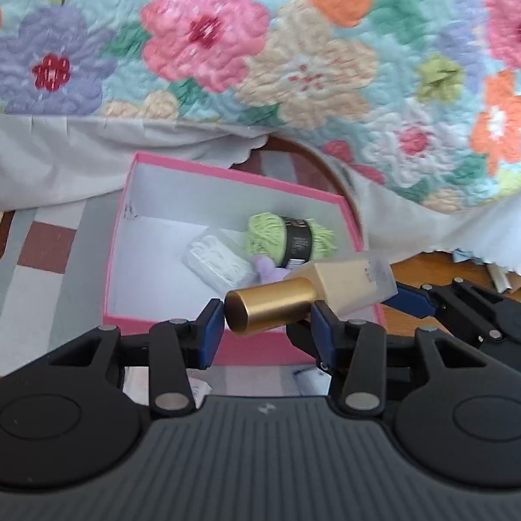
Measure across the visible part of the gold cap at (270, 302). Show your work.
Physical size ≈ 2.0 cm
Endpoints: (267, 284), (276, 326)
Apparent size = √((276 - 267)² + (326 - 284)²) = 43 px
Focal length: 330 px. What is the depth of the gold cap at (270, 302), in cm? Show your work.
Distance = focal length × physical size / apparent size = 330 × 2.0 / 43 = 15.3 cm
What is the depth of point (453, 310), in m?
0.165
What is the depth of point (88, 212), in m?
0.390
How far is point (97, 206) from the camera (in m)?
0.401
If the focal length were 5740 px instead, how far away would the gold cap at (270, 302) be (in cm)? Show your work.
Distance = focal length × physical size / apparent size = 5740 × 2.0 / 43 = 267.0 cm
